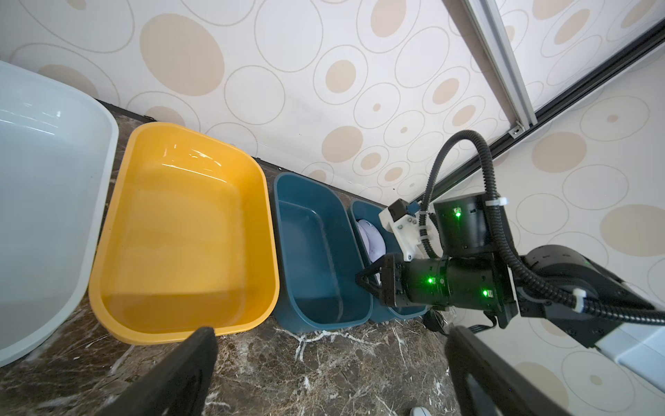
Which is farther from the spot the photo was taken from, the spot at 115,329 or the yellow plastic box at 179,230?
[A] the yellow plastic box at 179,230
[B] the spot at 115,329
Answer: A
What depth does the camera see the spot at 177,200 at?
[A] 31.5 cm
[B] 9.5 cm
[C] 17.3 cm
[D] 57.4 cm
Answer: A
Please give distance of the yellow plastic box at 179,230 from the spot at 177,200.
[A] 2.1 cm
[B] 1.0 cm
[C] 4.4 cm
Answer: C
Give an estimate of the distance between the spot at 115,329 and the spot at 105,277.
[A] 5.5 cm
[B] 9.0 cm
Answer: A
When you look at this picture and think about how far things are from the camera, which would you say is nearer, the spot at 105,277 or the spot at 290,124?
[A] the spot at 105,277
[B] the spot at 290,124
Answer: A
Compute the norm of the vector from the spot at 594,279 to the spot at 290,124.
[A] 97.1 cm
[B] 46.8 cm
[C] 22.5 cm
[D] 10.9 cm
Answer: B
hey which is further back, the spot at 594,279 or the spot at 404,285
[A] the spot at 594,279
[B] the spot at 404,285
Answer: B
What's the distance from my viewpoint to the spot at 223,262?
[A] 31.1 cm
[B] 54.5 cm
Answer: A
